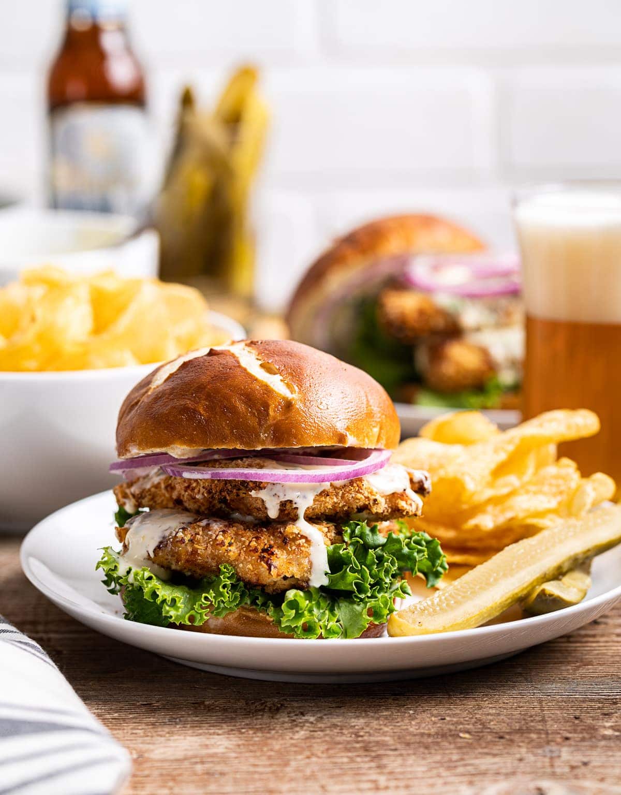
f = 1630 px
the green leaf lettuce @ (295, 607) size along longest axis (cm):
12.1
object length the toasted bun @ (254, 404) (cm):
10.2
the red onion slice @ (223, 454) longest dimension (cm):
9.9
